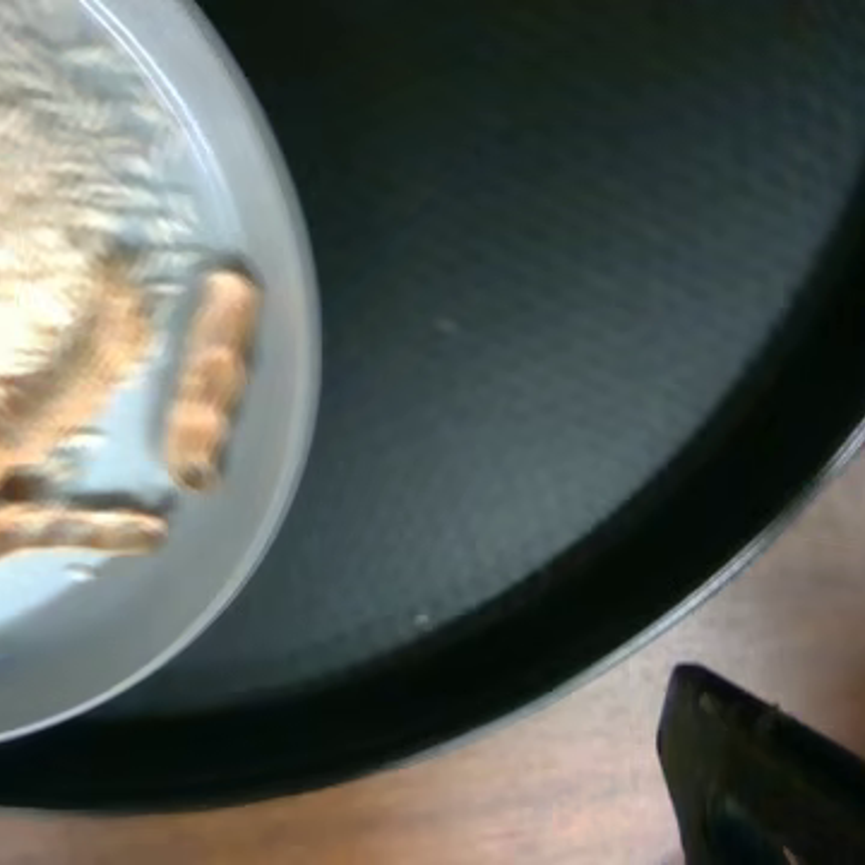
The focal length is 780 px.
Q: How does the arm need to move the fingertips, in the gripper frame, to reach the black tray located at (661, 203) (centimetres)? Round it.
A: 7 cm to the right, 4 cm up, 10 cm forward
